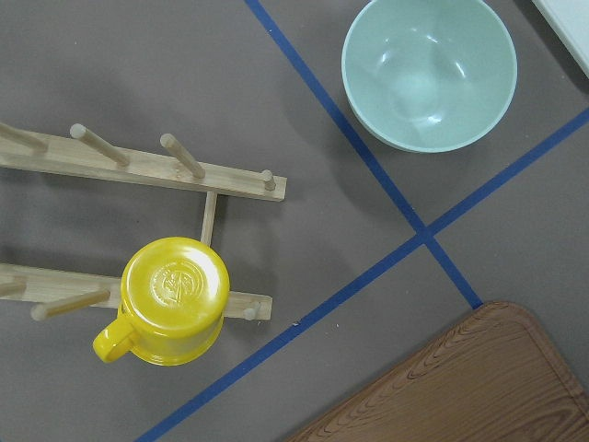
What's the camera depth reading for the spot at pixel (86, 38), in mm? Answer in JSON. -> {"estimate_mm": 385}
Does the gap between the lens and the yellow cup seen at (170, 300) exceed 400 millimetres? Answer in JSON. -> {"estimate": false}
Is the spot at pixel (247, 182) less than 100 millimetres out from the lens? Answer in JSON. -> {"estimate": false}
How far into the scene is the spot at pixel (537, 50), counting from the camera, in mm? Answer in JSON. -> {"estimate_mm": 385}
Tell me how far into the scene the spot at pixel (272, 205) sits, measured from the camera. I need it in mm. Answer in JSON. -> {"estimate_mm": 374}
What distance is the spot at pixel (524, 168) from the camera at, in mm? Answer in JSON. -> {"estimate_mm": 377}
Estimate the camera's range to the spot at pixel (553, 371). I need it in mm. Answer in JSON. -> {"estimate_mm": 351}
